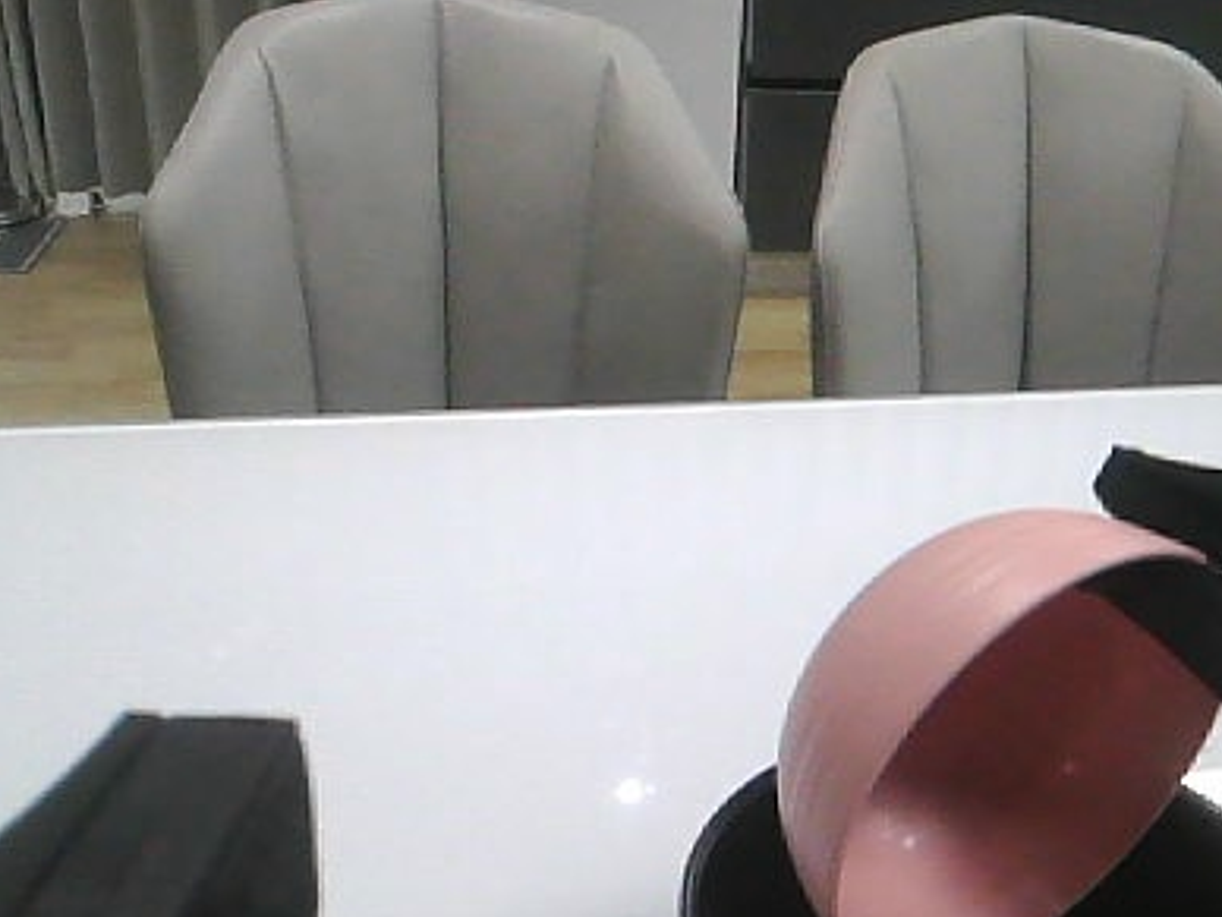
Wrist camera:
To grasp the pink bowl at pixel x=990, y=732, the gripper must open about 12 cm.
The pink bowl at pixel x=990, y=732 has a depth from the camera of 43 cm.
